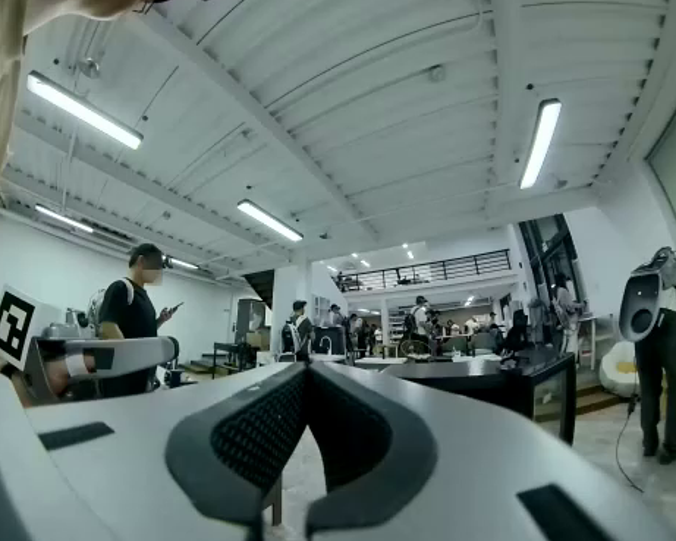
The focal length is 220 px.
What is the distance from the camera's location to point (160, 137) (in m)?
1.620

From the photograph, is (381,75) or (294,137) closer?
(381,75)

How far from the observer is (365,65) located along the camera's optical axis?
1.254 meters

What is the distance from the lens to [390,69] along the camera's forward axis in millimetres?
1282

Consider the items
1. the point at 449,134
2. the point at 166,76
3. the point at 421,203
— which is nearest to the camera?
the point at 166,76

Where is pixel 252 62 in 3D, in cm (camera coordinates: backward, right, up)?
(-114.7, -57.7, 150.9)

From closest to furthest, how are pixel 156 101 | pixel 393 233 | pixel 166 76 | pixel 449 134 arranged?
pixel 166 76
pixel 156 101
pixel 449 134
pixel 393 233

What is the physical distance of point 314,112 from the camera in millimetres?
1646

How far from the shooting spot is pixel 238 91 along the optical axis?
128.8 cm

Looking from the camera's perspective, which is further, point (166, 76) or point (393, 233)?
point (393, 233)

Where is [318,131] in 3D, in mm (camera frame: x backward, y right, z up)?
(-1857, -155, 1305)

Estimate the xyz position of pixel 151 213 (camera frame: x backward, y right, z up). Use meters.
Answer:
(-3.002, -3.207, 0.954)

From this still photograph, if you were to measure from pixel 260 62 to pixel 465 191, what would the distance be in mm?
2876

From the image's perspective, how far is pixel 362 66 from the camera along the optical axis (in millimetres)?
1264

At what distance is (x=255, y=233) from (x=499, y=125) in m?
3.939

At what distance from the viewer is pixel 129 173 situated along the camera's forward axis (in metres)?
1.933

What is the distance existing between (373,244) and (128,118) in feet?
12.951

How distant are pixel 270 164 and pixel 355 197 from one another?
1.219m

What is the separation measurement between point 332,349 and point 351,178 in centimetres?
299.9

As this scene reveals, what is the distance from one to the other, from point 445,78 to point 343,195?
1.805 m

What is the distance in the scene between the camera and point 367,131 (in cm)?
187.6

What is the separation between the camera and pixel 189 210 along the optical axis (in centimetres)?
281.0

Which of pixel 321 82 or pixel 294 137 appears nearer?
pixel 321 82
